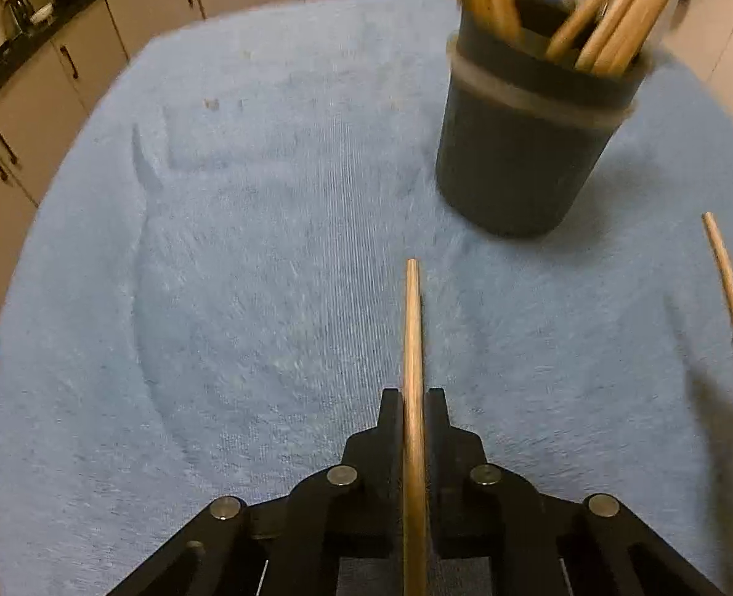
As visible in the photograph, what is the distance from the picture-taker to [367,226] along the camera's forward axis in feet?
0.640

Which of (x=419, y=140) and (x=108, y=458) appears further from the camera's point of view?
(x=419, y=140)

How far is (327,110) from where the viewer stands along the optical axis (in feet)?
0.803

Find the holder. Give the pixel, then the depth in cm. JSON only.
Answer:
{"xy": [524, 151], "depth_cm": 13.2}

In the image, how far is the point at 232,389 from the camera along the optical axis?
6.33 inches

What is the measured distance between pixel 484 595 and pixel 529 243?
17.1cm

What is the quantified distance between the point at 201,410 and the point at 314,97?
0.225 meters

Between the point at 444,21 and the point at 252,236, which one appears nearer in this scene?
the point at 252,236

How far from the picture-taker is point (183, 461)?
0.480 feet

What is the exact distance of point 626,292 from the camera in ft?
0.549

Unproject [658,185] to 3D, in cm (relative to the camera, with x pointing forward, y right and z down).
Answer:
(20.2, 20.4, -8.2)

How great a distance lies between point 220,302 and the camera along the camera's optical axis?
0.594 feet

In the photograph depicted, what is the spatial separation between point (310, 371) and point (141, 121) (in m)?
0.280

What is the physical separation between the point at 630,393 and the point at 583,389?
0.027 metres

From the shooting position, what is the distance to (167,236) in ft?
0.668

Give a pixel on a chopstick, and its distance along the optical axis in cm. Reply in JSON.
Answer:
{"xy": [413, 384], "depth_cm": 12.3}

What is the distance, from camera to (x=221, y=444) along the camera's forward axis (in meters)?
0.150

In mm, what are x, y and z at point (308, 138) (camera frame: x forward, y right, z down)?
(232, -40, -104)
